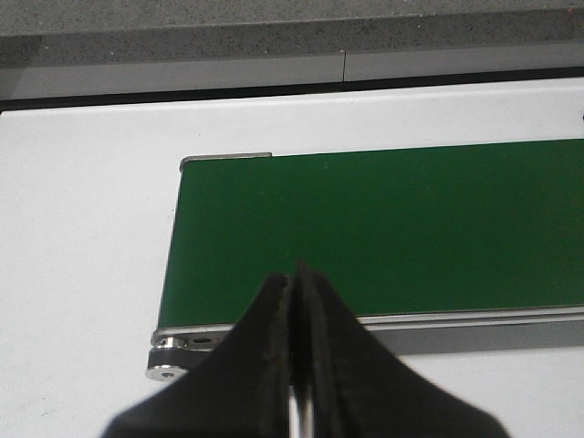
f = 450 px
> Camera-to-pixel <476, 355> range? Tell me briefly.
Looks like 34.2 cm.
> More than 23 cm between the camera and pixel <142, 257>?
yes
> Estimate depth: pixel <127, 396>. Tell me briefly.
Roughly 33.1 cm.
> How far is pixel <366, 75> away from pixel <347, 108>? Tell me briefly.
My estimate is 4.9 cm.
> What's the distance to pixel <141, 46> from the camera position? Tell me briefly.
Looks like 48.1 cm.
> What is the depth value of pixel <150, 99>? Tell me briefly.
Depth: 54.2 cm.
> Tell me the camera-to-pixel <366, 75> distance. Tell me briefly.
Its depth is about 53.6 cm.
